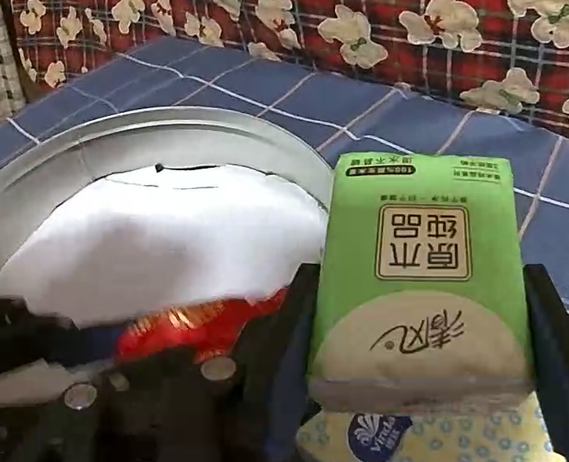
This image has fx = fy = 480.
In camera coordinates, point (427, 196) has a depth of 11.5 centimeters.
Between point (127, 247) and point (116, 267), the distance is 1.9 centimeters.
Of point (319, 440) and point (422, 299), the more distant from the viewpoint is point (319, 440).
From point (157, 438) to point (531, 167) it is 36.6 centimeters.
